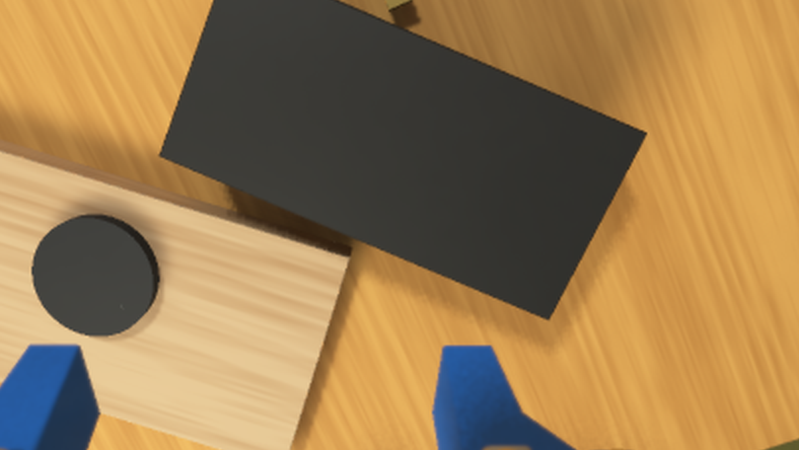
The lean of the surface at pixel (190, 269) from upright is 90 deg.
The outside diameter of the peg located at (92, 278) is 54 mm.
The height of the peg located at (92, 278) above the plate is 7 mm.
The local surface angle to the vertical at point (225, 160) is 90 deg.
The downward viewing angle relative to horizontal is 76 deg.
